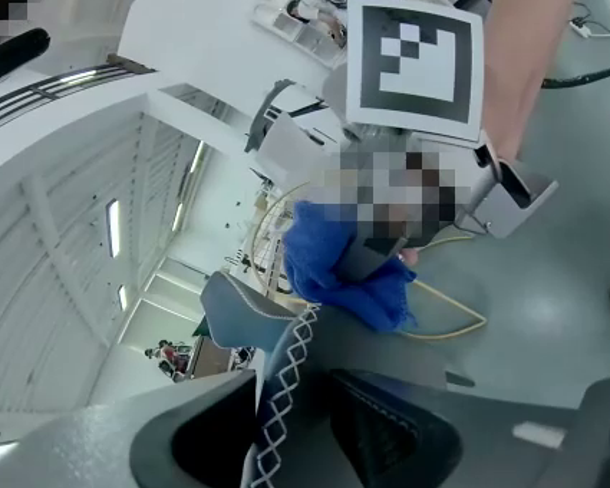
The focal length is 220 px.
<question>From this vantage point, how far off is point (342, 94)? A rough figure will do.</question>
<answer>3 ft</answer>
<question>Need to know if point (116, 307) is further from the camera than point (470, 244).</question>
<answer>yes</answer>
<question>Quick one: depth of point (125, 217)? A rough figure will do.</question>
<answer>10 ft</answer>
